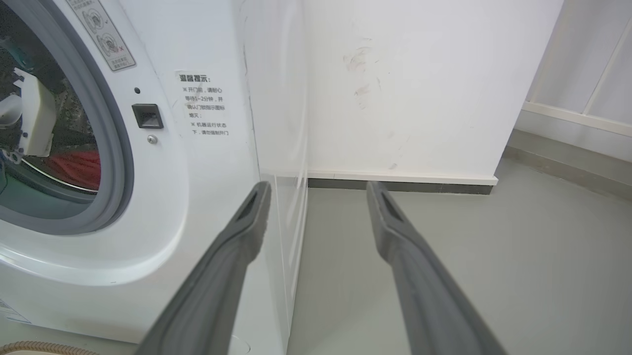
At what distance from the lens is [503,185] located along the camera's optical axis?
3.095 feet

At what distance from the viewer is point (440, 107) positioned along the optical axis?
0.75m

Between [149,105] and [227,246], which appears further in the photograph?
[149,105]

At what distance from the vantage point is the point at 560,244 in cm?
69.3

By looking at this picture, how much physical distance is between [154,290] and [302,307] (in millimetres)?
330

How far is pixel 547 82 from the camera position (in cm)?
108.5

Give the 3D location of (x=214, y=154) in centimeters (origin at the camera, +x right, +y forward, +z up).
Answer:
(-8.6, 20.7, 1.8)

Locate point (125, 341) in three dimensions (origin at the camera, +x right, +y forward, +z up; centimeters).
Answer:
(-37.6, 46.2, -33.2)

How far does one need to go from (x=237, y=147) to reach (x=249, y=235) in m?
0.14

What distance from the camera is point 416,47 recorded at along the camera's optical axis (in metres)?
0.67

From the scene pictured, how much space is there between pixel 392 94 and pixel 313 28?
0.30 m

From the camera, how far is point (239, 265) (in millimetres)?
75

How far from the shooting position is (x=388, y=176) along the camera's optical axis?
0.87 meters

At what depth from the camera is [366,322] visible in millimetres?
522

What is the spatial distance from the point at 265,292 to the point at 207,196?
160mm

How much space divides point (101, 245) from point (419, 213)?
2.681 feet

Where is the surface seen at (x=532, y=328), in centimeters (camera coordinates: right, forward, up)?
(47.4, 50.0, -33.3)

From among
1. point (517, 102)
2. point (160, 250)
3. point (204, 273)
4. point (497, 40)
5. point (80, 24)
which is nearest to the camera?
point (204, 273)

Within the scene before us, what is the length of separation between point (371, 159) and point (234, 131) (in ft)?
2.35

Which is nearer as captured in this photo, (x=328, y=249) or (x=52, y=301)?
(x=52, y=301)

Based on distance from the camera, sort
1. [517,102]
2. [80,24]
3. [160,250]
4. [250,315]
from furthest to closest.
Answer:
[517,102]
[250,315]
[160,250]
[80,24]

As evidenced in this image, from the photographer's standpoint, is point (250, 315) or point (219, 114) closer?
point (219, 114)

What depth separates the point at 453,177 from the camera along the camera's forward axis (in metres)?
0.86
